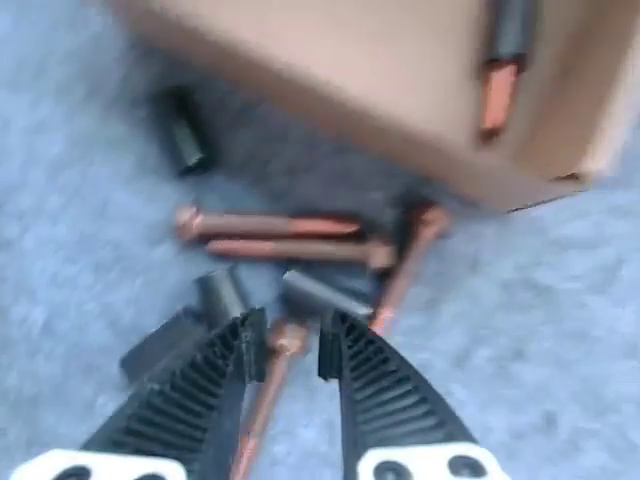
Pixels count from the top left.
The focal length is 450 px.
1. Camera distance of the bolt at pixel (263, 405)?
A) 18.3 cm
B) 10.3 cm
A)
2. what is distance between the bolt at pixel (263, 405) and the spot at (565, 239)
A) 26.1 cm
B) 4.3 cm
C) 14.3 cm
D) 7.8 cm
C)
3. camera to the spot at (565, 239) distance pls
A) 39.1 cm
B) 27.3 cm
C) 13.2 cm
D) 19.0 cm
D)
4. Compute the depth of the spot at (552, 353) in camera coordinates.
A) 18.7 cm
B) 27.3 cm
A)
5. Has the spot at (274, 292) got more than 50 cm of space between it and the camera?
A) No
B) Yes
A)
